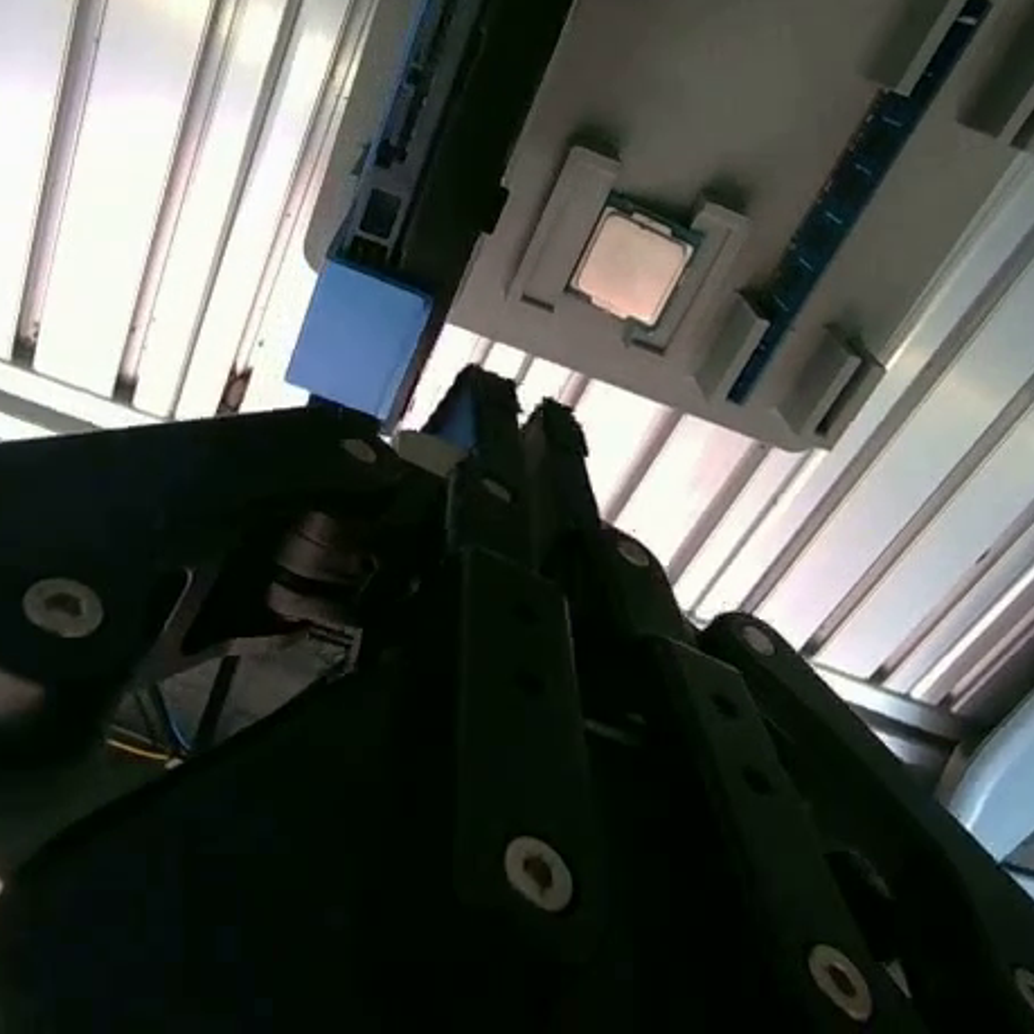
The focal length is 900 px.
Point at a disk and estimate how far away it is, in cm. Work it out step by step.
Position in the image: (359, 332)
Endpoints: (305, 318), (416, 360)
Apparent size = √((416 − 305)² + (360 − 318)²) = 119 px
Actual size ≈ 2.2 cm
Depth = focal length × actual size / apparent size = 900 × 2.2 / 119 = 16.6 cm
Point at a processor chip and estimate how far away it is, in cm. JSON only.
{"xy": [634, 264], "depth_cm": 30.0}
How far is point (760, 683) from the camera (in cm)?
11.3
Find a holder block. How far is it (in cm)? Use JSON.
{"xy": [746, 68], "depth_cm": 27.5}
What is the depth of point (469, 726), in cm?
7.4
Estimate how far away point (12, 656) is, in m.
0.066
